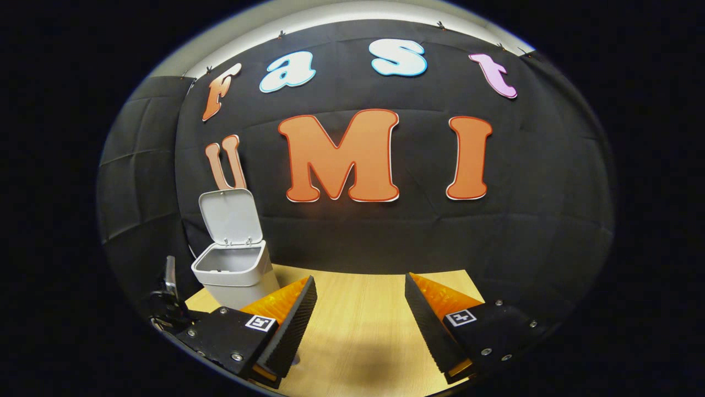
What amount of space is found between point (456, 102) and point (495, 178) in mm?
285

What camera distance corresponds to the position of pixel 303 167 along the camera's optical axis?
0.514 meters

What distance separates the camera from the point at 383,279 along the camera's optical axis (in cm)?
63.8

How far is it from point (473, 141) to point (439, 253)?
0.438 meters

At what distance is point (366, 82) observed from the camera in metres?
0.390

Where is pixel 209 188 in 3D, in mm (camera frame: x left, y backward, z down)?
(653, -609, -76)

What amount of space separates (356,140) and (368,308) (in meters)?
0.596

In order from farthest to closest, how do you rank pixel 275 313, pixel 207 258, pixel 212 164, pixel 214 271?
1. pixel 212 164
2. pixel 207 258
3. pixel 214 271
4. pixel 275 313

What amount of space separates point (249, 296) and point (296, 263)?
36.4 cm

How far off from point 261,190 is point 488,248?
0.888 metres

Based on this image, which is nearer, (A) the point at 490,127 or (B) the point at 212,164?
(A) the point at 490,127

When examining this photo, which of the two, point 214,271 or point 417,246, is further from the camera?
point 417,246

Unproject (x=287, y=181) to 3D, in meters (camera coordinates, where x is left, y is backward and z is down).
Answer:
(0.216, -0.548, -0.081)

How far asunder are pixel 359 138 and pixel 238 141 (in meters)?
0.446

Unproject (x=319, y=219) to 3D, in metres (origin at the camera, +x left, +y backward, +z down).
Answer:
(0.111, -0.580, 0.061)

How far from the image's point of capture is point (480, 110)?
0.347 m

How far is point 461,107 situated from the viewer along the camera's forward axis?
361mm

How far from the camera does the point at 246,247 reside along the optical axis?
462mm

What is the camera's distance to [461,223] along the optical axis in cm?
49.6

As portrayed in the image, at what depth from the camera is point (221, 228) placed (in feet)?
1.458

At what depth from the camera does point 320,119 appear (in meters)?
0.454

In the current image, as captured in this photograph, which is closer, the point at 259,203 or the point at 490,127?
the point at 490,127

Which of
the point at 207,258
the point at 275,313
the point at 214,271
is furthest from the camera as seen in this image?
the point at 207,258
